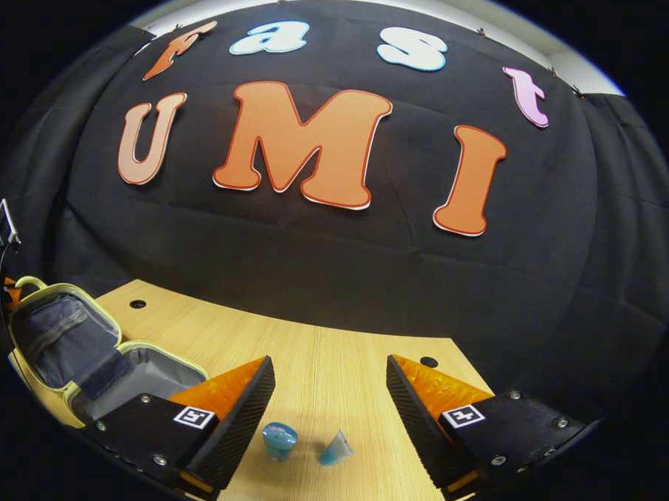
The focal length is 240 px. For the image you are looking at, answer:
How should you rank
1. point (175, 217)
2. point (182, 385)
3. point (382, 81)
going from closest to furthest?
point (182, 385)
point (382, 81)
point (175, 217)

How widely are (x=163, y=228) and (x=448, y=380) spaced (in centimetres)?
68.3

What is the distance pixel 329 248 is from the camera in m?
0.533

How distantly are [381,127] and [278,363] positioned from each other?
610 mm

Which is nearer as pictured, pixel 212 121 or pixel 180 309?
pixel 212 121

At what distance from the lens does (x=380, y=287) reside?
57.1 centimetres

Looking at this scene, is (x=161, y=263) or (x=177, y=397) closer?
(x=177, y=397)

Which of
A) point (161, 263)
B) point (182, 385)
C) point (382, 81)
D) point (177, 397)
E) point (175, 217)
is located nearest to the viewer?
point (177, 397)

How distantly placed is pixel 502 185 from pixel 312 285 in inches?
21.84

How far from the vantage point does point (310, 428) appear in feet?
0.972

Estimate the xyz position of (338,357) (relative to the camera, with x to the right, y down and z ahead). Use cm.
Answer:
(1.2, 28.6, 51.8)

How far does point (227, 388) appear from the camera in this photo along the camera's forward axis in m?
0.094

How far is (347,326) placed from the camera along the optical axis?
625mm

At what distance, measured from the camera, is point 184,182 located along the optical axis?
47.8 centimetres

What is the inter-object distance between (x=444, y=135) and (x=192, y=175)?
58.4cm

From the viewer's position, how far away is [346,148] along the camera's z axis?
449 millimetres

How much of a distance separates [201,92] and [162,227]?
42.1 centimetres

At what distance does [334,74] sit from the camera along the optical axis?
1.308 ft

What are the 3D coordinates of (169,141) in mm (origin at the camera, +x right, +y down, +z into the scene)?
(-417, -318, 440)

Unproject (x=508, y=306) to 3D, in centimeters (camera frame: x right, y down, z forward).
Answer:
(54.1, 19.2, 58.1)

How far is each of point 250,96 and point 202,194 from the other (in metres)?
0.286

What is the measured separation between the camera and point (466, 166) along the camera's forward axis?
1.484 ft

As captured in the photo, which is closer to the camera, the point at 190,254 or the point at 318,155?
the point at 318,155
